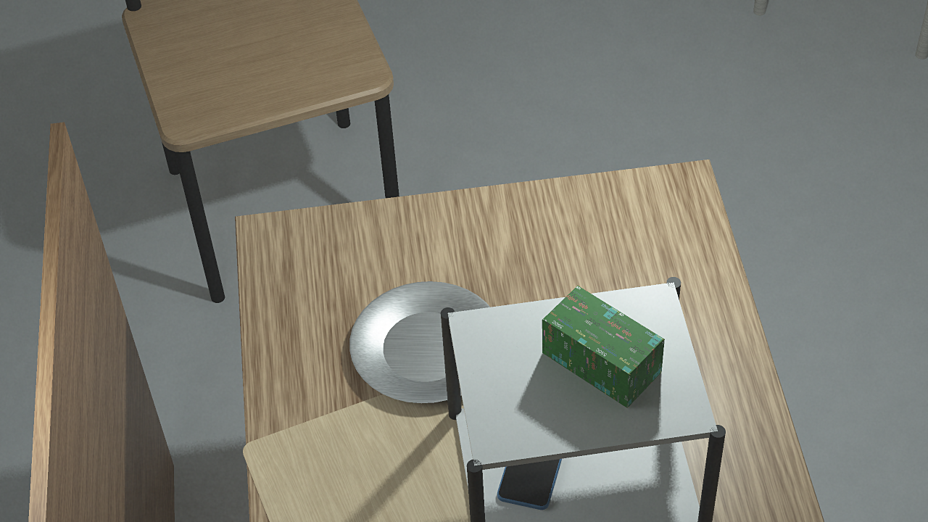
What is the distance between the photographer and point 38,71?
3.700 m

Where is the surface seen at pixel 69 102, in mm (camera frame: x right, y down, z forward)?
(-888, -356, 3629)

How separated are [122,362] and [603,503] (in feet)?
2.835

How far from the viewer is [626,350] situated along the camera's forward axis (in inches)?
75.60

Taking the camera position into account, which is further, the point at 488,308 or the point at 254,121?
the point at 254,121

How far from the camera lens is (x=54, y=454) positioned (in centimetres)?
196.5

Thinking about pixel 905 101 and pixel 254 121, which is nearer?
pixel 254 121

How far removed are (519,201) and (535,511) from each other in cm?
56.2

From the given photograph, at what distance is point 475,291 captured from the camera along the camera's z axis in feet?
7.771

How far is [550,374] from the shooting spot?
1986 mm

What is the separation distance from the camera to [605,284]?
2.367 m

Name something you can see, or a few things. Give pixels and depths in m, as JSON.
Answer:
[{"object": "box", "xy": [602, 346], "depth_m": 1.926}]

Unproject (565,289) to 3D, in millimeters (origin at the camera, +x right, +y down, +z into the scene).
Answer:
(149, 42, 2364)

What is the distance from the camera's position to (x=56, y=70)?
12.136ft

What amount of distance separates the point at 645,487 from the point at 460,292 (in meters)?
0.416

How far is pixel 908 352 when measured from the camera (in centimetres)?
308.8

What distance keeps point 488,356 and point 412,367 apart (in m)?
0.289

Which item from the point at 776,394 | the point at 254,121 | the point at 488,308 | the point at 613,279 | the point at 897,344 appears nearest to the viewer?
the point at 488,308
